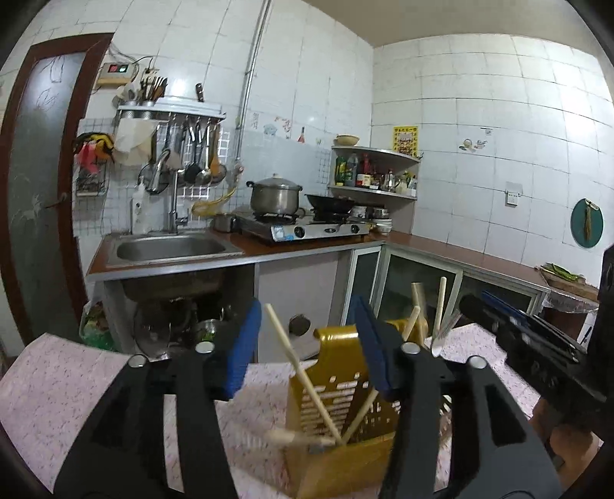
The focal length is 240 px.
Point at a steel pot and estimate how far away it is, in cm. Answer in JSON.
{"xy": [276, 194], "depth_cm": 108.5}
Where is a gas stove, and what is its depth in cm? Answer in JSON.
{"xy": [276, 229], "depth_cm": 98.3}
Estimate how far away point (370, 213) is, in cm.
197.5
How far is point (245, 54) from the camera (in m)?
1.101
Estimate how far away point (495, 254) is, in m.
1.340
